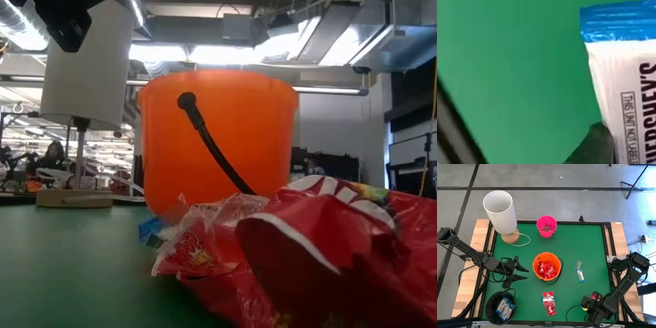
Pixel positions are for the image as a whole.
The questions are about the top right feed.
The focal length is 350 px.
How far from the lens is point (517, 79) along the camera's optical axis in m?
0.162

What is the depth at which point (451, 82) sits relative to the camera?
6.78 inches

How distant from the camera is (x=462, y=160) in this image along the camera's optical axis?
0.177 metres

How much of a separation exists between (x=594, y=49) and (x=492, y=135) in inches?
3.71

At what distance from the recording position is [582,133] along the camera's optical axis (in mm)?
157

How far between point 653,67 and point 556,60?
7.2 cm

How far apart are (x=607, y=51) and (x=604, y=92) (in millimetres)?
11

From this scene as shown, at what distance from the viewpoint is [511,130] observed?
16.8 centimetres

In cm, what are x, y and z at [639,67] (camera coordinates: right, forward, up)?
(2.4, 8.7, 0.4)

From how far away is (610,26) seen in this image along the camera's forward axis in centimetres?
8.8

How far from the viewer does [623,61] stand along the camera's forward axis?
0.088 m

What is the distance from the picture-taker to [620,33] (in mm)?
88

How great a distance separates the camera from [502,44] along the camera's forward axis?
0.160 meters

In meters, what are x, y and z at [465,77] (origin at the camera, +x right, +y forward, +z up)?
(-0.035, 0.170, 0.002)

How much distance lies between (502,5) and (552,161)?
2.88 inches

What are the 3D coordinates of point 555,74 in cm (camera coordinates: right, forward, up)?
(0.5, 15.5, 0.3)
